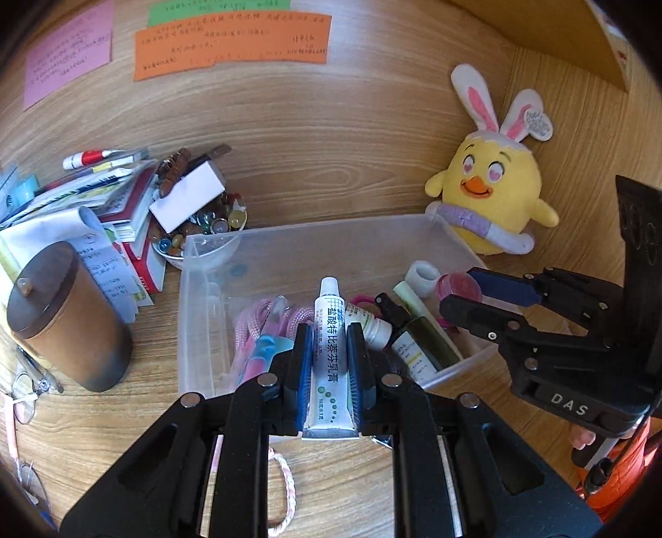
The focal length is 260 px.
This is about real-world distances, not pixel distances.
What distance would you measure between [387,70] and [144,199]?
0.302 metres

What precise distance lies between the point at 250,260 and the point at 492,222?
27.7 centimetres

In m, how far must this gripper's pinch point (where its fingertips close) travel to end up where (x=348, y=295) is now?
0.132

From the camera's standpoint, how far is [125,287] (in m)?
0.192

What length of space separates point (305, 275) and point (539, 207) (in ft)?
1.013

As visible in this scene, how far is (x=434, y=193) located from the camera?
36.5cm

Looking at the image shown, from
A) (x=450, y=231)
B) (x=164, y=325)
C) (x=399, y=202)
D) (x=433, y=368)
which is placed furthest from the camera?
(x=399, y=202)

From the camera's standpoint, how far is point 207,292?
0.218 m

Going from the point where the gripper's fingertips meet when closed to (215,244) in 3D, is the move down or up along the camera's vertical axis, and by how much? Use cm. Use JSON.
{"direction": "up", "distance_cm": 5.4}

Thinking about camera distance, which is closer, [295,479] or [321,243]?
[295,479]

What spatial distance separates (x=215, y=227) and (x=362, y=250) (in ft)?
0.492

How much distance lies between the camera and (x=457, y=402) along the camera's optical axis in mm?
65

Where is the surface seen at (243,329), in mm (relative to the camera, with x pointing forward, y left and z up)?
(193, 71, -50)

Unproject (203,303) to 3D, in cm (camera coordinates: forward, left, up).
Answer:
(19.9, 11.0, -3.1)

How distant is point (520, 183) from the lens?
242mm

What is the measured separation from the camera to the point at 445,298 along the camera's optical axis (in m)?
0.138

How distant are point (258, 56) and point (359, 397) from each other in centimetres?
29.2

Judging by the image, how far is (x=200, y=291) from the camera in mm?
195

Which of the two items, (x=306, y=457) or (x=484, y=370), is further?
(x=484, y=370)

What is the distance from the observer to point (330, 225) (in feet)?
0.732

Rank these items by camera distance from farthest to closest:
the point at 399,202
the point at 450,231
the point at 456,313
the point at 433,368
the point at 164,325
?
the point at 399,202, the point at 450,231, the point at 164,325, the point at 433,368, the point at 456,313

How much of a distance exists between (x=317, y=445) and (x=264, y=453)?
0.449 feet

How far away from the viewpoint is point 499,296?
0.148m

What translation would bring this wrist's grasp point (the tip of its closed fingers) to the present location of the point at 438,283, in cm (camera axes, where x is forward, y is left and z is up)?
(2.5, -7.1, 2.4)

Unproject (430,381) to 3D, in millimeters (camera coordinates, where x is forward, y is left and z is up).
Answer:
(129, -58, -66)

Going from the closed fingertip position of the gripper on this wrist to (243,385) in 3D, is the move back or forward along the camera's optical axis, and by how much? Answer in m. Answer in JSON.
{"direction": "back", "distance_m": 0.056}

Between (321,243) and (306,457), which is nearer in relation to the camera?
(306,457)
